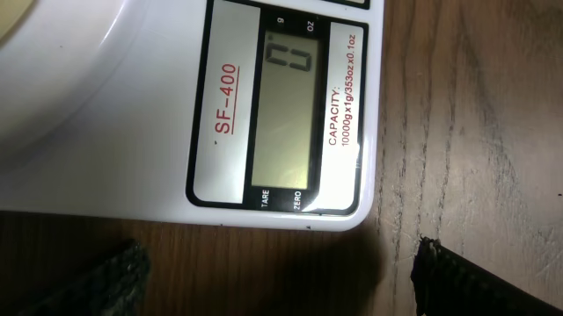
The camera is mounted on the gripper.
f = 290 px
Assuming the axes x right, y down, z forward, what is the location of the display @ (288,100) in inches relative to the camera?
(0.1, -0.8, 3.8)
